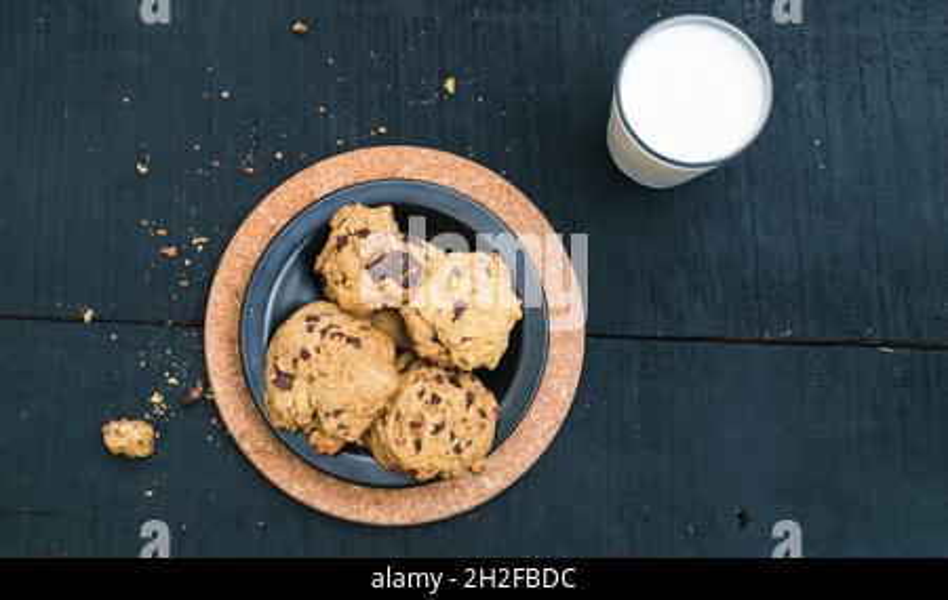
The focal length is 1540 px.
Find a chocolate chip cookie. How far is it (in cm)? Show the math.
Position in the image: (329, 375)
Endpoints: (321, 451), (333, 304)
Apparent span = √((333 - 321)² + (451 - 304)²) = 147 px
Physical span ≈ 7.2 cm
Depth = focal length · physical span / apparent span = 1540 · 7.2 / 147 = 75.4 cm
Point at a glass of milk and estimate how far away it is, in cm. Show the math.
Position in the image: (687, 100)
Endpoints: (626, 173), (742, 32)
Apparent span = √((742 - 626)² + (173 - 32)²) = 183 px
Physical span ≈ 9.1 cm
Depth = focal length · physical span / apparent span = 1540 · 9.1 / 183 = 76.6 cm
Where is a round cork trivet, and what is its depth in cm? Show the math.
Position in the image: (416, 495)
Endpoints: (243, 449), (546, 226)
Apparent span = √((546 - 243)² + (449 - 226)²) = 376 px
Physical span ≈ 19.6 cm
Depth = focal length · physical span / apparent span = 1540 · 19.6 / 376 = 80.3 cm
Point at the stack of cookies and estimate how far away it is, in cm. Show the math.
Position in the image: (395, 350)
Endpoints: (386, 468), (390, 207)
Apparent span = √((390 - 386)² + (468 - 207)²) = 261 px
Physical span ≈ 12.7 cm
Depth = focal length · physical span / apparent span = 1540 · 12.7 / 261 = 74.9 cm
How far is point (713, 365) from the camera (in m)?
0.830
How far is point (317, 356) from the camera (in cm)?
74.4
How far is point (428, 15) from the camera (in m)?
0.836
